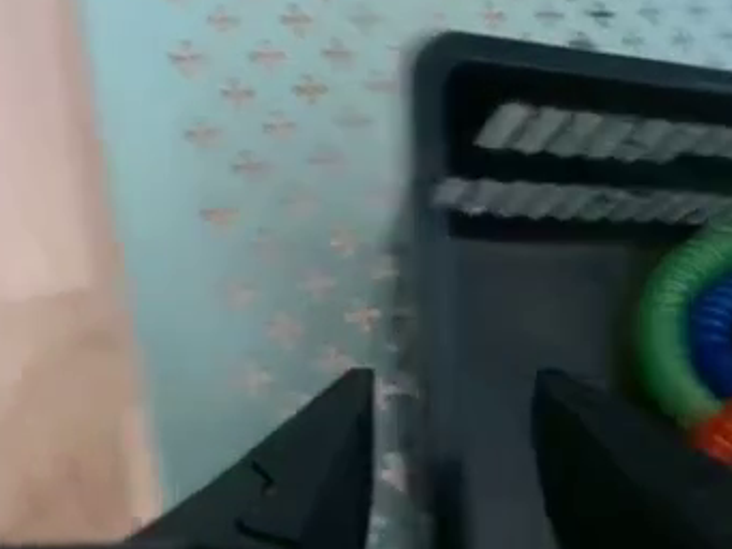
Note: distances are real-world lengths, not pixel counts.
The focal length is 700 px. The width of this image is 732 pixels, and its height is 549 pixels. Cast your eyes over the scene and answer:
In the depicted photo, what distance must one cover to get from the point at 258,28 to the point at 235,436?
0.268 ft

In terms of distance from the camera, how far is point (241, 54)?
0.467 ft

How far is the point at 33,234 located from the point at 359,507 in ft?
0.737

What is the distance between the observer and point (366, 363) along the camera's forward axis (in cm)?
13.7

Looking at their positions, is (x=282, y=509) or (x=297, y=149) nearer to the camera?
(x=282, y=509)

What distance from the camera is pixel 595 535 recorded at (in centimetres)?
8.0

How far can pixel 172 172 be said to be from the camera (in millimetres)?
134

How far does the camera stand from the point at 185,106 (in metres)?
0.137

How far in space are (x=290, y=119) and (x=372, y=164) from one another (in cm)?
1.9

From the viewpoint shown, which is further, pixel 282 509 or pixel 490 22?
pixel 490 22

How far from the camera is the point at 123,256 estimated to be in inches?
5.08

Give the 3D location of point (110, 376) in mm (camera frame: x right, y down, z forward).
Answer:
(-96, 38, 267)

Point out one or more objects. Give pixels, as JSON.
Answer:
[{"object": "black mesh tray", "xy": [511, 307]}]

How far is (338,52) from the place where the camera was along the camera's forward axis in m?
0.149

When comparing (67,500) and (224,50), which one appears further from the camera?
(67,500)

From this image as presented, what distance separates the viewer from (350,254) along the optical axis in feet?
0.460

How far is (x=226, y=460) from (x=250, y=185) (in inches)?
2.05

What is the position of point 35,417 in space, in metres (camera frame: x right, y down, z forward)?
(-0.120, 0.052, 0.257)
